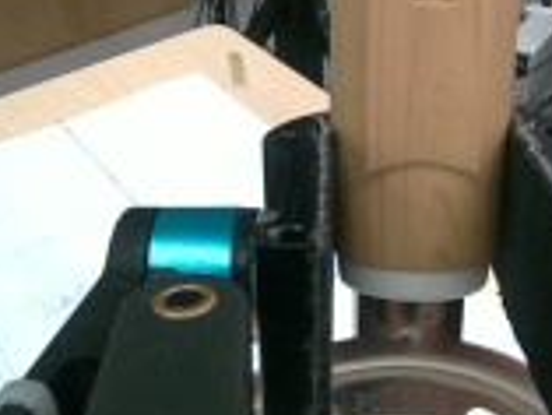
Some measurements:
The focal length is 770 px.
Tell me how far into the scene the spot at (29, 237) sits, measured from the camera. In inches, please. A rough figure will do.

22 inches

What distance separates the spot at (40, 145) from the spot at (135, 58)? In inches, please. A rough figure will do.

7 inches

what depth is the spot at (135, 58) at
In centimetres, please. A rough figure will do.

76 centimetres

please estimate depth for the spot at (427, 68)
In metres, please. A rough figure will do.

0.09 metres

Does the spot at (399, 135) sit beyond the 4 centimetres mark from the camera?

yes

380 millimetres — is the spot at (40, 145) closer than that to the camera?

no

